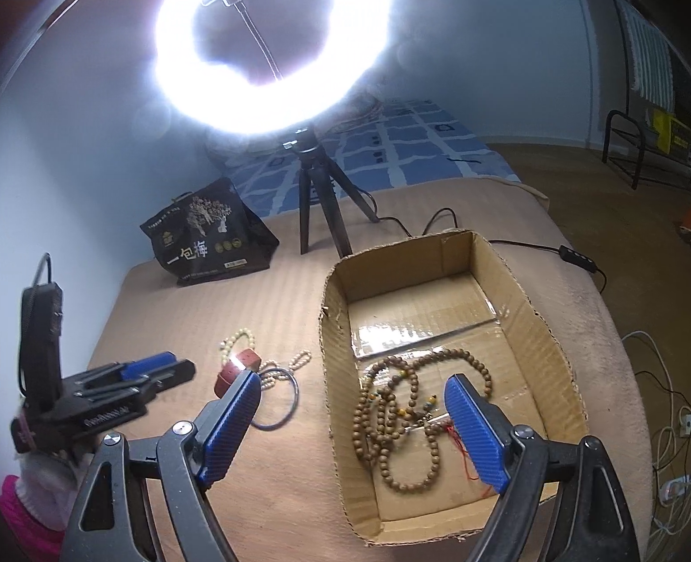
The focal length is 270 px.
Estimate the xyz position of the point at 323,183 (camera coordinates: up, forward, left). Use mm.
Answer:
(117, 311, 27)

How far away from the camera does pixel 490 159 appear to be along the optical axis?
0.520 m

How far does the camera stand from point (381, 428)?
0.204 m

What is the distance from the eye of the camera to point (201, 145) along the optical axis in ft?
3.070

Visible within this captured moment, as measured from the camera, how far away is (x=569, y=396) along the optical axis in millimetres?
134

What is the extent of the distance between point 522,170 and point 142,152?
159.3 cm

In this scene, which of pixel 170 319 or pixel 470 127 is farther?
pixel 470 127

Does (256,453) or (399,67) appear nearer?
(256,453)

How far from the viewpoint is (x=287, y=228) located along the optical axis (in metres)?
0.495

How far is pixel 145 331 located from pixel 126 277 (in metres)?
0.305

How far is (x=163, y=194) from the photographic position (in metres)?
0.750

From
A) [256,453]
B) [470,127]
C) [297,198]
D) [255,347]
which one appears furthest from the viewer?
[470,127]

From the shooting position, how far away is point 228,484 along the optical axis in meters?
0.202

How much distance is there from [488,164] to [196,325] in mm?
655

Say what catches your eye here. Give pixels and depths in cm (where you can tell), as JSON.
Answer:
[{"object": "cardboard box", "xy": [547, 346], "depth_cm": 16.7}, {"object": "wooden bead necklace", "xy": [392, 416]}]

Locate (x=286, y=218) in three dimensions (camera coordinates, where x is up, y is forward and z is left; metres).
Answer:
(0.125, 0.522, 0.116)

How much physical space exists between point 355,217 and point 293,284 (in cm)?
16.3

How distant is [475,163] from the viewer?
519 millimetres
